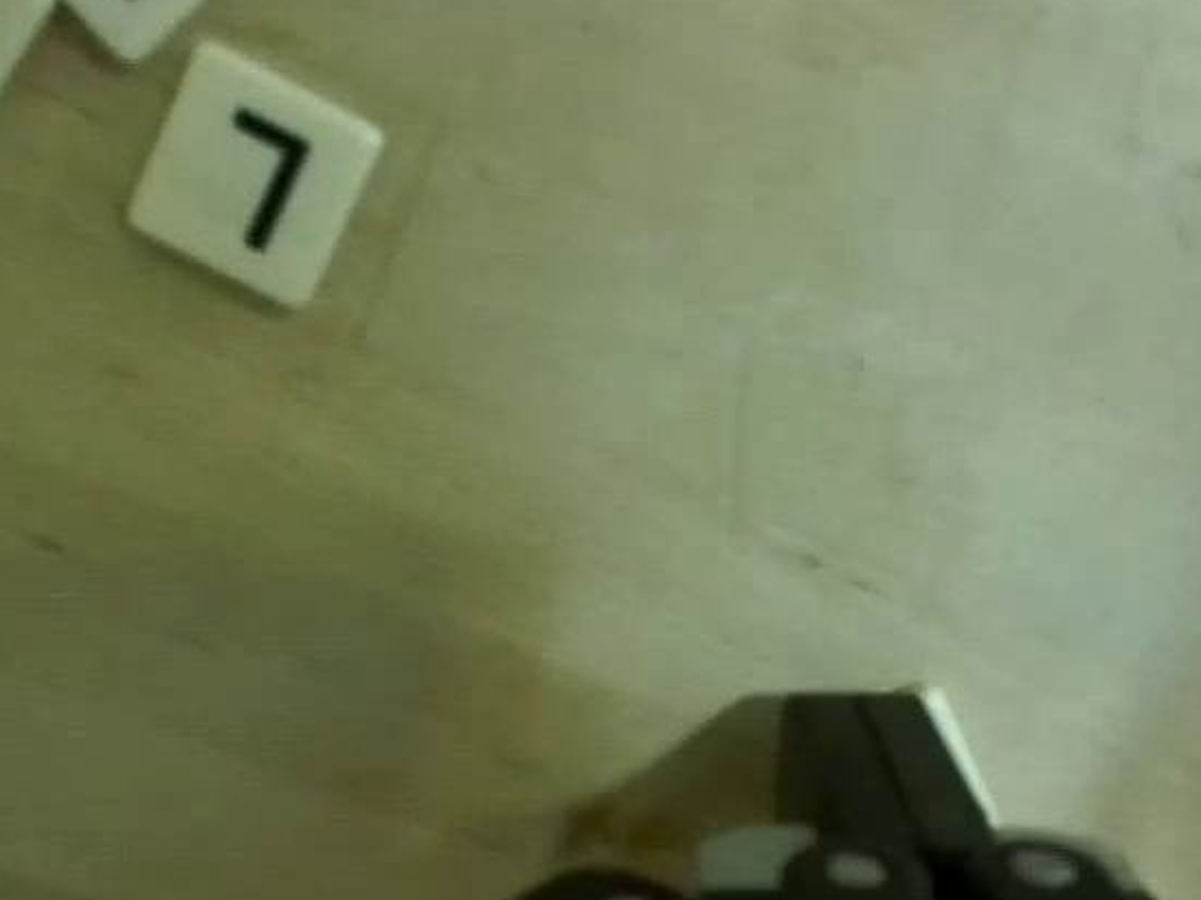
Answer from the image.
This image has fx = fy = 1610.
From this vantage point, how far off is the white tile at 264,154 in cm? 15.1 cm.
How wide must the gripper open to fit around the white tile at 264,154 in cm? 1.9 cm.
